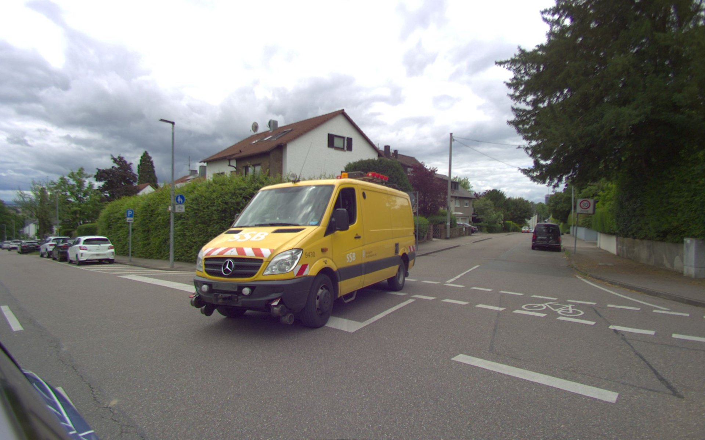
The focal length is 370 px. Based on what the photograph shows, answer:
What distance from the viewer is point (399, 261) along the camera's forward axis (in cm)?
807

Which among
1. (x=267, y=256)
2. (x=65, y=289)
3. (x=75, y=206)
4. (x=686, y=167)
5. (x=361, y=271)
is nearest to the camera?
(x=267, y=256)

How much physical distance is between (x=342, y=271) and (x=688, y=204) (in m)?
12.2

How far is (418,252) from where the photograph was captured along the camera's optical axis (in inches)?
378

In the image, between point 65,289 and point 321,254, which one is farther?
point 65,289

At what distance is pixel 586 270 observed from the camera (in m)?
13.8

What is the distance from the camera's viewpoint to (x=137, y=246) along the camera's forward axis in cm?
2328

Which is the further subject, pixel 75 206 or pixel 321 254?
pixel 75 206

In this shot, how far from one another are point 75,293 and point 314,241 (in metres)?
8.01

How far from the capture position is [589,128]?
37.1ft

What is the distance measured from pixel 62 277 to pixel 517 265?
18.3m

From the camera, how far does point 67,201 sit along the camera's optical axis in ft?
153

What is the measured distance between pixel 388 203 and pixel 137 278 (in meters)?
9.54

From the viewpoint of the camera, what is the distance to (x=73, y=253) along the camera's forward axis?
19.3 metres

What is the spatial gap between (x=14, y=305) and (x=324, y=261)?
766 cm

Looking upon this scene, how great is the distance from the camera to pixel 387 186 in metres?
9.53

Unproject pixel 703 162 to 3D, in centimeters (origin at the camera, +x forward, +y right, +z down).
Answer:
(1089, 1061, -162)

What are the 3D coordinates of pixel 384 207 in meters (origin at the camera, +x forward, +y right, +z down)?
(7.74, 0.79, -0.23)

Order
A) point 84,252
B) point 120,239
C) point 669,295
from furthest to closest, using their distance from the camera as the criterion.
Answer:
point 120,239
point 84,252
point 669,295

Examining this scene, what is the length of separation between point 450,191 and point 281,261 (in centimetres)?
2901

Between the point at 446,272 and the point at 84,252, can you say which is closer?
the point at 446,272

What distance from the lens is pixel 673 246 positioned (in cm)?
1315

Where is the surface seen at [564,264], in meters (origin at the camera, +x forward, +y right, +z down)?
(16.85, 10.03, 2.07)
